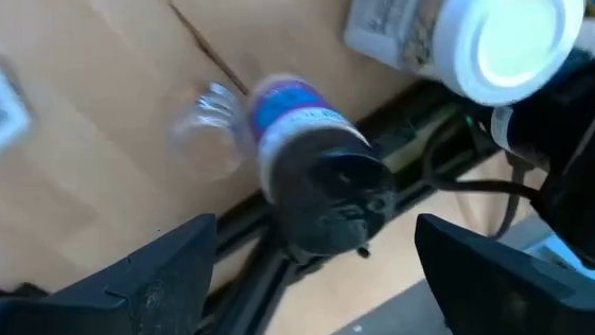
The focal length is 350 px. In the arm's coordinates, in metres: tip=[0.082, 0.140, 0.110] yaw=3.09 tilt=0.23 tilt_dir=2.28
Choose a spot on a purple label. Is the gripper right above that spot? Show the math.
Purple label: at (290, 94)
Going straight down, the gripper lands at: (308, 201)
Gap right in the image ≈ 0.004 m
Gap up in the image ≈ 0.018 m
Image right, in the arm's axes = (cos(yaw), sin(yaw)) = (cos(3.09), sin(3.09)) = (-0.999, 0.052)
Image up, in the arm's axes = (-sin(yaw), cos(yaw)) = (-0.052, -0.999)
Move = gap right · image right + gap up · image up = 0.004 · (-0.999, 0.052) + 0.018 · (-0.052, -0.999) = (-0.005, -0.018) m
Goal = tip + move = (0.082, 0.140) + (-0.005, -0.018) = (0.077, 0.122) m
Length of the move = √((-0.005)² + (-0.018)²) = 0.019 m
Lined up (within 0.02 m)? 0.019 < 0.02, so yes
